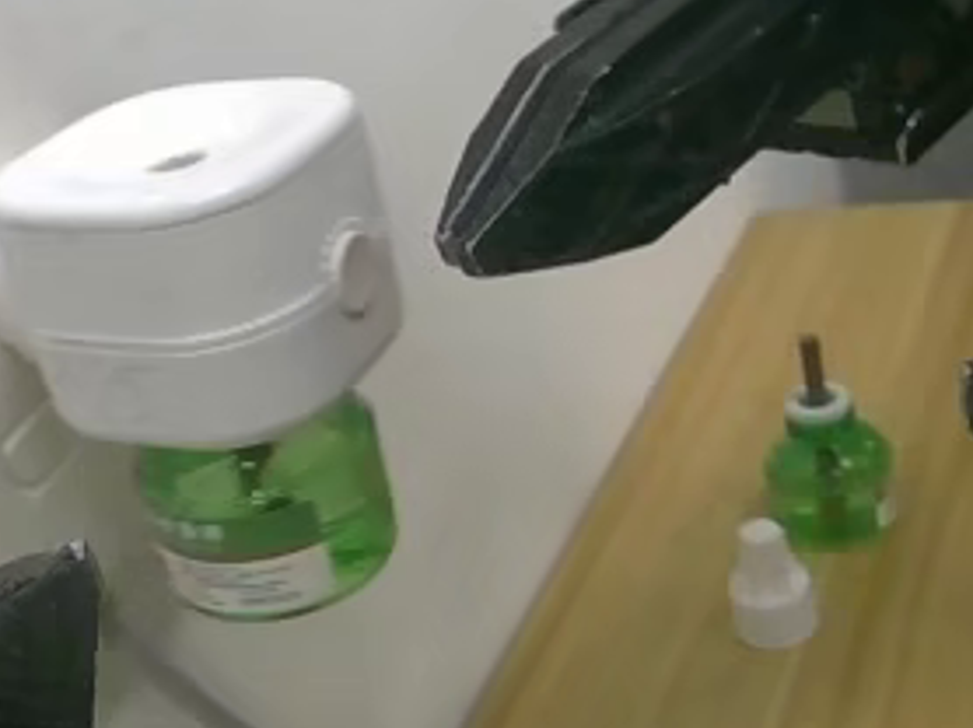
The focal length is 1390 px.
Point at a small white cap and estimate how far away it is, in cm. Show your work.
Location: (775, 596)
Edges: (759, 518), (781, 646)
Size in pixels = √((781 − 759)² + (646 − 518)²) = 130 px
Real size ≈ 4.3 cm
Distance from the camera = focal length × real size ÷ size in pixels = 1390 × 4.3 ÷ 130 = 46.0 cm
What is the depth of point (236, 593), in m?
0.235
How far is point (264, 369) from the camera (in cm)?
20.8
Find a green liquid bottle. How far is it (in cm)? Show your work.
Location: (274, 530)
Edges: (158, 548), (385, 488)
Size in pixels = √((385 − 158)² + (548 − 488)²) = 235 px
Real size ≈ 4.0 cm
Distance from the camera = focal length × real size ÷ size in pixels = 1390 × 4.0 ÷ 235 = 23.7 cm
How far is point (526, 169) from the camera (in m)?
0.187
